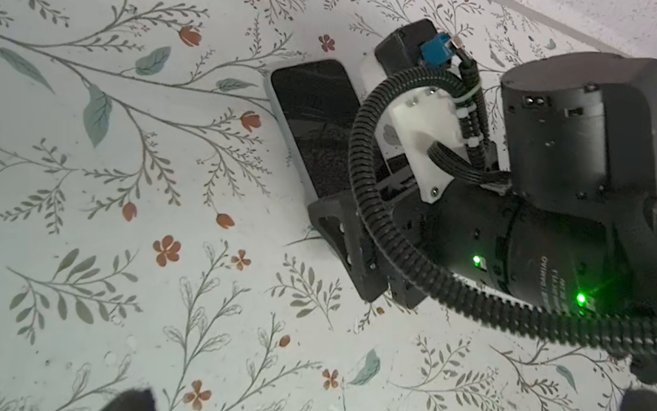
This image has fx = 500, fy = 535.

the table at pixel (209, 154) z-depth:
35.3 centimeters
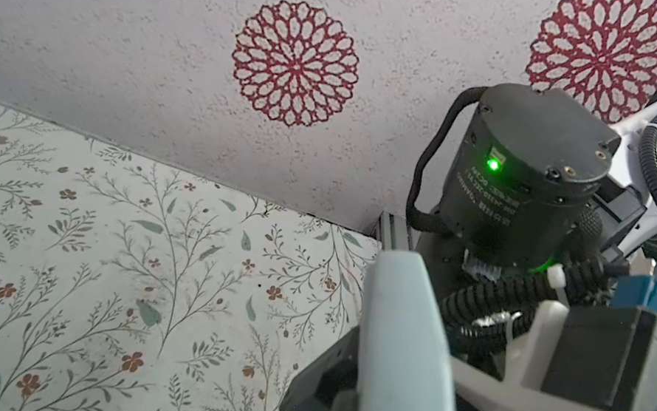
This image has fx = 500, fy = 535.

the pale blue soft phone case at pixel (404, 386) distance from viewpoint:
7.0 centimeters
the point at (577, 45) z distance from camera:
62.3 centimeters
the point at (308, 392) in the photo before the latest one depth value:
33.5 centimeters
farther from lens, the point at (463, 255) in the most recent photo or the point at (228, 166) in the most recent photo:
the point at (228, 166) in the most recent photo
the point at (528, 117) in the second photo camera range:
19.6 centimeters
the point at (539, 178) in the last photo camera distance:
17.8 centimeters
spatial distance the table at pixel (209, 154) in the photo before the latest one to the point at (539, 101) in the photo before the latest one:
23.3 centimeters
